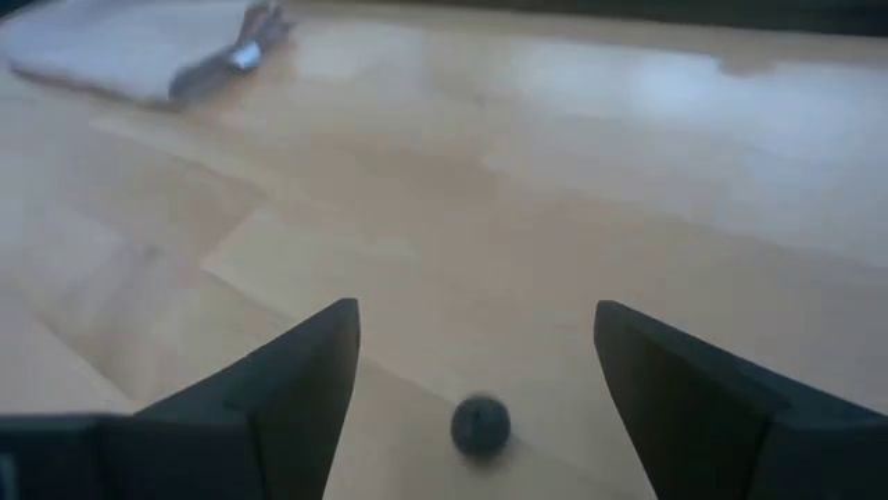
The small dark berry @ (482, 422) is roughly 16 mm across.
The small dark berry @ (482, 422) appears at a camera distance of 125 mm.
